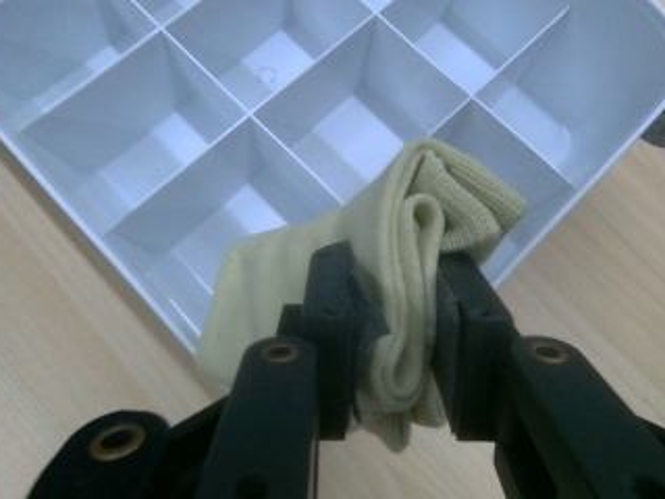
Question: How far away from the viewer does the folded pale yellow-green knitted sock @ column 414, row 258 sit?
Answer: 0.09 m

Question: Please determine whether the spot at column 379, row 231 is closer to the camera than the spot at column 156, row 362.
Answer: yep

Question: how far away is the spot at column 298, row 40 from the camera in this shot
Answer: 0.27 m

